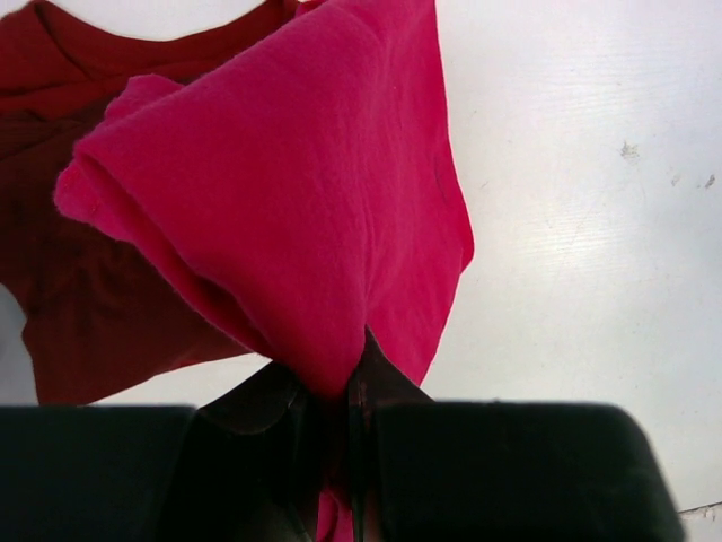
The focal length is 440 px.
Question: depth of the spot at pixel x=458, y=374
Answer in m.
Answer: ~0.420 meters.

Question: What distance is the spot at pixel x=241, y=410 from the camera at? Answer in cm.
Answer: ~7.4 centimeters.

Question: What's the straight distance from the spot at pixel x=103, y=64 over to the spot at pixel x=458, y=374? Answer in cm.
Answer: ~37.6 centimeters.

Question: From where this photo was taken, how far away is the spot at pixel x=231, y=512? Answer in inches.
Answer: ~1.7 inches.

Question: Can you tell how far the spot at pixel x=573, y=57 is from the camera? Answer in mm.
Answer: ~345 millimeters.

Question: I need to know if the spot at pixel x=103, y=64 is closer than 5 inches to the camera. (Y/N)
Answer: N.

